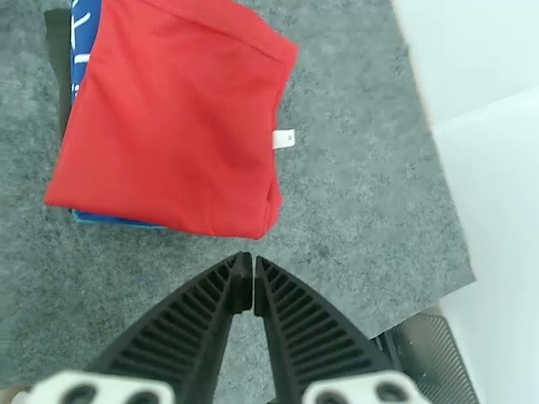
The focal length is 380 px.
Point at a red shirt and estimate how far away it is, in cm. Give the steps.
Location: (168, 118)
Endpoints: (72, 98), (275, 125)
Size in the image = √((275 - 72)² + (125 - 98)²) = 205 px
Actual size ≈ 13.9 cm
Distance from the camera = focal length × actual size / size in the image = 380 × 13.9 / 205 = 25.8 cm
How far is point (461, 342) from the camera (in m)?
0.873
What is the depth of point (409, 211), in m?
0.443
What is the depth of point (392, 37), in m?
0.462
